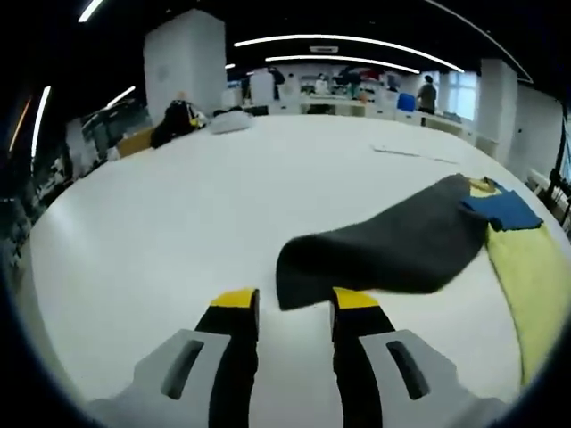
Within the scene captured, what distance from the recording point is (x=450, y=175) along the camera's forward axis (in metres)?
0.31

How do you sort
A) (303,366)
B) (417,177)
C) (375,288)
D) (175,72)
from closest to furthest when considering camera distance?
(303,366) → (375,288) → (417,177) → (175,72)

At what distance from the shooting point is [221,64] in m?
2.23

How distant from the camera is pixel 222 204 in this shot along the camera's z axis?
0.26 metres

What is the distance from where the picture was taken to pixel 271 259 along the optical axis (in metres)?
0.17

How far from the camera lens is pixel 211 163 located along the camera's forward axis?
405mm

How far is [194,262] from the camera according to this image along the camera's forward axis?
170 millimetres

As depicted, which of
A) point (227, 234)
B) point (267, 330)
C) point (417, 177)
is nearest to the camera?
point (267, 330)

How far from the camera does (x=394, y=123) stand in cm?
82.9

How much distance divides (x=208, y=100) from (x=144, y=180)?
2.61 metres

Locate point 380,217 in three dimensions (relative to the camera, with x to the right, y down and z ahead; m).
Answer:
(0.103, 0.008, 0.208)

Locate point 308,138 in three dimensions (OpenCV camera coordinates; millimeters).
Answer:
(44, -209, 523)

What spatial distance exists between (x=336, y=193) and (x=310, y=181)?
0.05m

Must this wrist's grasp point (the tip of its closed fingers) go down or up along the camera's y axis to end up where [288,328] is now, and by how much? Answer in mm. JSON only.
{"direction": "down", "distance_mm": 34}

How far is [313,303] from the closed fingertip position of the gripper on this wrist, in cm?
3.0

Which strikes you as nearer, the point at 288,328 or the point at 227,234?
the point at 288,328

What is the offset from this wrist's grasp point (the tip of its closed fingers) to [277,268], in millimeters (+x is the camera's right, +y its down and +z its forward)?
(-10, -3, 25)

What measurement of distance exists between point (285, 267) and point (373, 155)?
35.5 centimetres

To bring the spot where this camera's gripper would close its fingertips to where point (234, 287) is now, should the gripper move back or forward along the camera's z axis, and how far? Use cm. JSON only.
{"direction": "forward", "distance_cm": 2.4}

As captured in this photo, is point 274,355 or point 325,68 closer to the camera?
point 274,355

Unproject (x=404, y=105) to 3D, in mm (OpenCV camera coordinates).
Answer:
(1568, -1477, 2027)

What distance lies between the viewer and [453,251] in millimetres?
152

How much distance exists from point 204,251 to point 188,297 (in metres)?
0.06

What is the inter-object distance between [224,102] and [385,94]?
7.511 feet

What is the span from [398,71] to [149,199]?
6.30m

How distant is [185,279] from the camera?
152mm

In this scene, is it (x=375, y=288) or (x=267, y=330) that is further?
(x=375, y=288)
